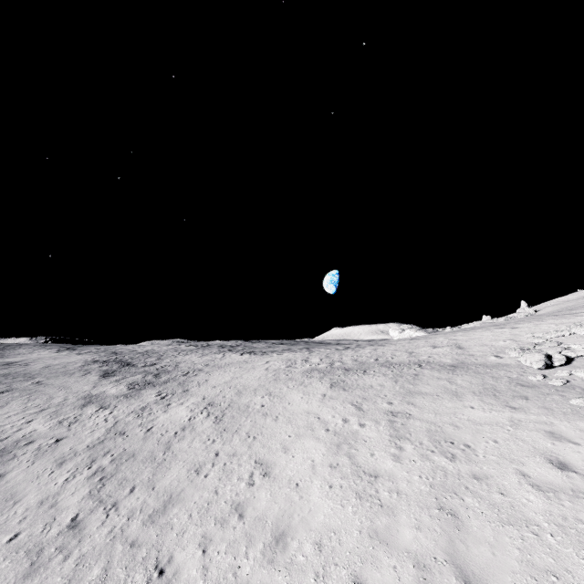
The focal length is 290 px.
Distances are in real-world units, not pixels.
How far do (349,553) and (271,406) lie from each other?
10.2m

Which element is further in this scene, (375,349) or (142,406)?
(375,349)

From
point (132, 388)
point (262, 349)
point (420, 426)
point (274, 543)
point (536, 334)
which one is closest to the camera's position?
point (274, 543)

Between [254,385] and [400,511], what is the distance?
1533cm

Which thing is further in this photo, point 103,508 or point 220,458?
point 220,458

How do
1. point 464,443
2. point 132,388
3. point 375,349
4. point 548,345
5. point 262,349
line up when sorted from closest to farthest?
point 464,443
point 548,345
point 132,388
point 375,349
point 262,349

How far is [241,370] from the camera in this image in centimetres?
2884

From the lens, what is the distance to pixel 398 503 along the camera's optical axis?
24.6 ft

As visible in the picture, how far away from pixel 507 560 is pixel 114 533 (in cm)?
976

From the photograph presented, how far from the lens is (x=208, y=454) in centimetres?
1192

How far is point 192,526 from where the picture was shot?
8109 millimetres

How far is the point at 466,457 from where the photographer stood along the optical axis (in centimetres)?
861

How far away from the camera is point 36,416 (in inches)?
758

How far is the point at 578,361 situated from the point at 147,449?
64.8ft

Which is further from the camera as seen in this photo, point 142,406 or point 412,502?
point 142,406

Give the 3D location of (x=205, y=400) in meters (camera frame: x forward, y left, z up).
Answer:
(19.39, 5.73, -7.18)

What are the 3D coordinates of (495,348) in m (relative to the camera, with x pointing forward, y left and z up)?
(18.22, -12.72, -3.50)

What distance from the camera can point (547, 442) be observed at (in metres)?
8.41

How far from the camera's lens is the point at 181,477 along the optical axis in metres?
10.6

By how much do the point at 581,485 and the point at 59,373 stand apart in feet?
145

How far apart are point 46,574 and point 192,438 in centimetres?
655

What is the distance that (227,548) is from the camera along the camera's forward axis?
23.6 feet

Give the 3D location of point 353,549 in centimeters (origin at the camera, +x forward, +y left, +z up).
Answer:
(646, -136, -570)
